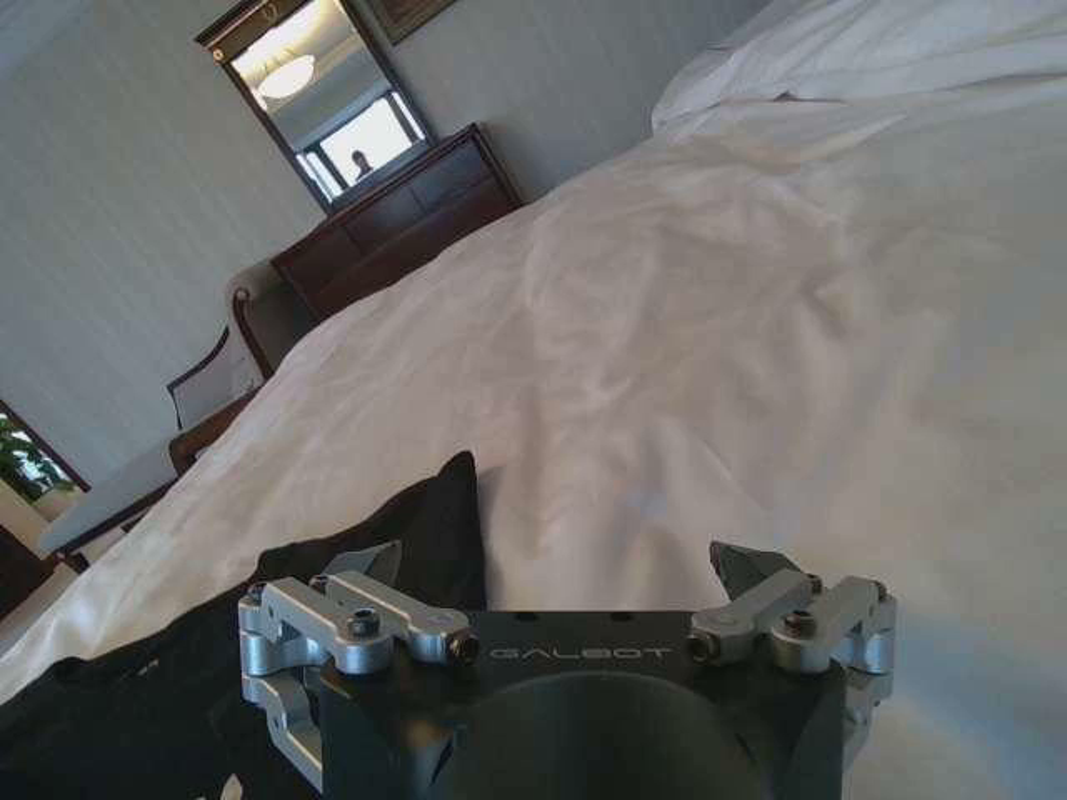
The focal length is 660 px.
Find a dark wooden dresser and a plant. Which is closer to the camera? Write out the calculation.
Dark wooden dresser: at (454, 190), depth ≈ 296.1 cm
Plant: at (30, 474), depth ≈ 477.6 cm
Comparison: 296.1 < 477.6
Answer: dark wooden dresser
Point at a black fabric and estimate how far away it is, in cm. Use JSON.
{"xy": [142, 720], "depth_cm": 37.0}
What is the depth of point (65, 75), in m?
3.184
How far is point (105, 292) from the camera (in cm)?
362.0
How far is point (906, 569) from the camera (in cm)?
20.0
